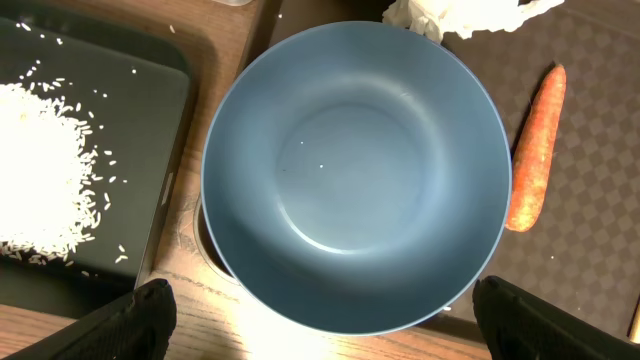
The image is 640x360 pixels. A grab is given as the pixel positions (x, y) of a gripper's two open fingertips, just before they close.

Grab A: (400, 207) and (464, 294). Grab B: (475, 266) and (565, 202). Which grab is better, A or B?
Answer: A

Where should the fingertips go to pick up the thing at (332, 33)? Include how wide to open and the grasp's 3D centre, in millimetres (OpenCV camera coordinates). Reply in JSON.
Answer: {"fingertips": [[401, 155], [492, 92]], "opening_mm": 85, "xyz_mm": [93, -42, 240]}

